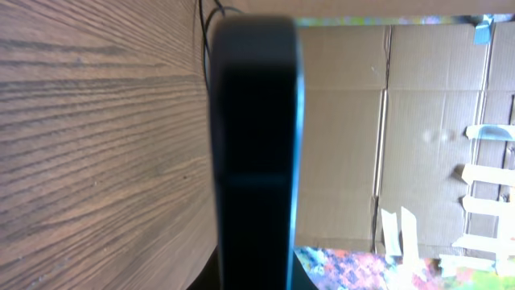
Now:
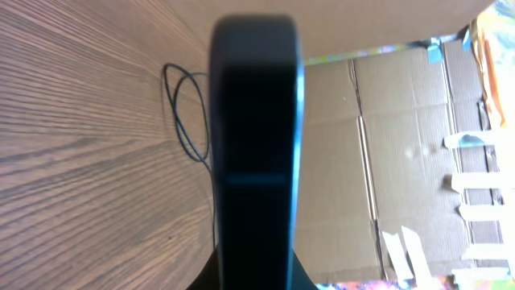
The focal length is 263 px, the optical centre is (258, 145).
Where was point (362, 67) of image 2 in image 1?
[400, 36]
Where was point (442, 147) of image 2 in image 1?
[463, 135]
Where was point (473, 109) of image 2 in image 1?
[506, 102]
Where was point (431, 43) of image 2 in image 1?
[482, 21]
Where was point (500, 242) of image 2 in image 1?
[494, 236]
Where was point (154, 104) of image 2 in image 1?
[185, 29]
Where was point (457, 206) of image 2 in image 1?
[461, 196]
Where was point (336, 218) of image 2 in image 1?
[339, 189]
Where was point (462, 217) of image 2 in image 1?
[463, 207]
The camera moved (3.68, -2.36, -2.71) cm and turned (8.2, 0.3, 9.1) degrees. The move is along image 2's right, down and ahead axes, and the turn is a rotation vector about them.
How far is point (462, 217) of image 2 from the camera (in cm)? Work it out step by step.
Match in image 1: (463, 207)
Lens distortion: small
Without the rotation = (463, 207) rotated by (-8.2, -0.3, -9.1) degrees = (479, 213)
Parallax in x = 479 - 462 = 17 px
Pixels from centre = 479 - 258 = 221 px
Depth = (focal length · move right - pixels from centre · move ahead) / parallax = (263 · 3.68 - 221 · (-2.71)) / 17 = (967.84 - (-598.91)) / 17 = 1566.75 / 17 = 92.2 cm
